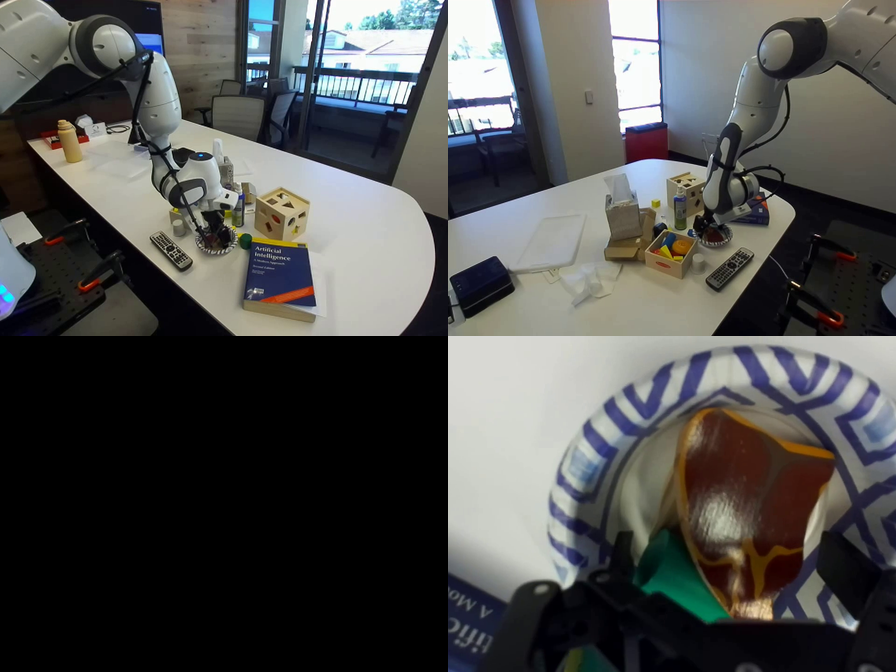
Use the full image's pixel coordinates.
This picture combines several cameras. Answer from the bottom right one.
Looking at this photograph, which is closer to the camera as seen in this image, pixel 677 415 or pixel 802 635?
pixel 802 635

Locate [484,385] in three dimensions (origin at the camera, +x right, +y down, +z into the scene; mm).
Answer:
(-75, -48, 136)

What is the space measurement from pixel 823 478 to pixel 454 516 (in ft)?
0.568

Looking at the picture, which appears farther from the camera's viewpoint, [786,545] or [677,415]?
[786,545]

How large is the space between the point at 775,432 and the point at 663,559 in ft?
0.243

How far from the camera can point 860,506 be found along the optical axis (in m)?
0.157

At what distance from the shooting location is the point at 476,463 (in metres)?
0.152

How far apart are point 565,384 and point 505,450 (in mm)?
41

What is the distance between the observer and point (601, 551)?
0.473ft

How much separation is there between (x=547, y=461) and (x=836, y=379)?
118mm

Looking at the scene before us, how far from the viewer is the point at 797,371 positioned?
0.110 m

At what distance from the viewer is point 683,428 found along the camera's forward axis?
0.471ft

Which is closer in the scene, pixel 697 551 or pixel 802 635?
pixel 802 635

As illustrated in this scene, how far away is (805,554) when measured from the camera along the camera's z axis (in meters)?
0.179

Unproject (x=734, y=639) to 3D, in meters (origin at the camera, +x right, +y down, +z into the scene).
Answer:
(0.015, 0.033, 0.084)

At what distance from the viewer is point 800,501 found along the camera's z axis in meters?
0.152

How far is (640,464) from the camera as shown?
0.510 ft
